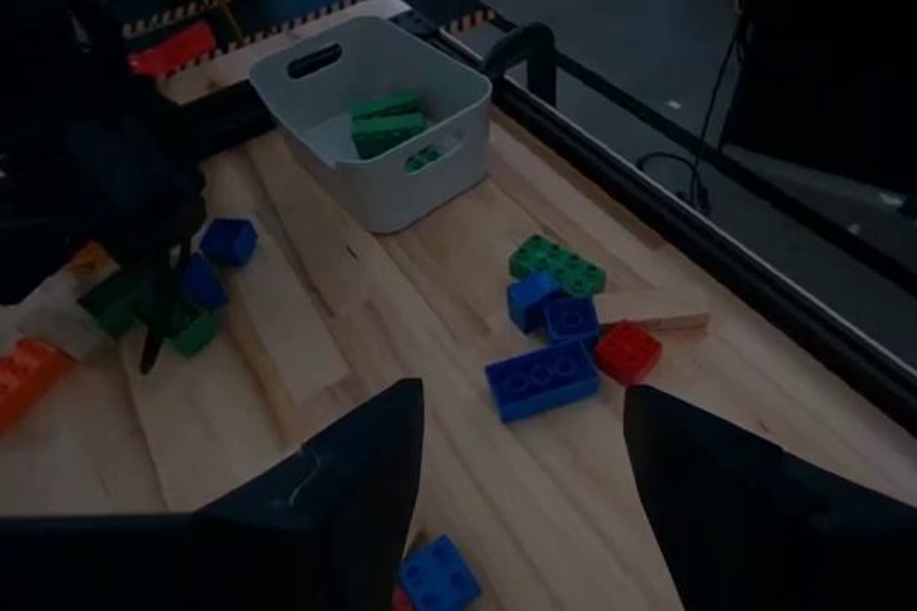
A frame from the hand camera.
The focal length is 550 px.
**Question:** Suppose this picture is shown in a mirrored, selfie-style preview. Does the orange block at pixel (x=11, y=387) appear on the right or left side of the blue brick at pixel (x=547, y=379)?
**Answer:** right

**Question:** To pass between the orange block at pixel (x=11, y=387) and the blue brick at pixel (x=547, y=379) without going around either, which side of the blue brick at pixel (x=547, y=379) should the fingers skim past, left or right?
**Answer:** left

